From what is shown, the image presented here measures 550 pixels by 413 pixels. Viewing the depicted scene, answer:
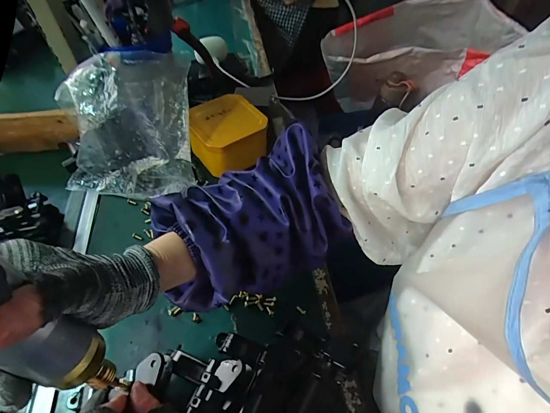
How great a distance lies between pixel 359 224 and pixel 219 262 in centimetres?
13.0

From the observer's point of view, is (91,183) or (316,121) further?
(316,121)

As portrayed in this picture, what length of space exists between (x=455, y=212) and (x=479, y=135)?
0.058 metres

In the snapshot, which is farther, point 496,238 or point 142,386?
point 142,386

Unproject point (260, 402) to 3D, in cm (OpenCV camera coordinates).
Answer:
(-1.2, 16.8, 27.8)

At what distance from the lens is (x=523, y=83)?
184 mm

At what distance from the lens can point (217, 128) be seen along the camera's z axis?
451 millimetres

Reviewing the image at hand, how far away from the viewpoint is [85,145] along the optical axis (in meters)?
0.405

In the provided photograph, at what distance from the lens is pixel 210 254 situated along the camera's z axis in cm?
22.8

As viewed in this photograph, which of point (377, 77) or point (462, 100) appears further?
point (377, 77)

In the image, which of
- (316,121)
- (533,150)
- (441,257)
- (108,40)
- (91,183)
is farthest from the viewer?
(316,121)

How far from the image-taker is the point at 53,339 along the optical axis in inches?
7.19

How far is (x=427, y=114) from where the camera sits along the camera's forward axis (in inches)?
9.24

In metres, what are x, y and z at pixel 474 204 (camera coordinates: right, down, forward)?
(0.129, -0.002, 0.211)

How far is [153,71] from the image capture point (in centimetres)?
41.4

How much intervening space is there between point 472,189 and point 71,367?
0.275 meters

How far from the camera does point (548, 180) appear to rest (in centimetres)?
17.9

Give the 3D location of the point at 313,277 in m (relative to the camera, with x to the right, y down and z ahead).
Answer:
(0.046, 0.085, 0.389)

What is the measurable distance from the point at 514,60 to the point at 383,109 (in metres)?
0.738

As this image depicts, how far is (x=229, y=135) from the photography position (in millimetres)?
446

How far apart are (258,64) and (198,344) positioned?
0.575m

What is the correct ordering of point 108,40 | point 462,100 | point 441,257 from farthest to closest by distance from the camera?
point 108,40 > point 441,257 > point 462,100

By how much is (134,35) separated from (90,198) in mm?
223
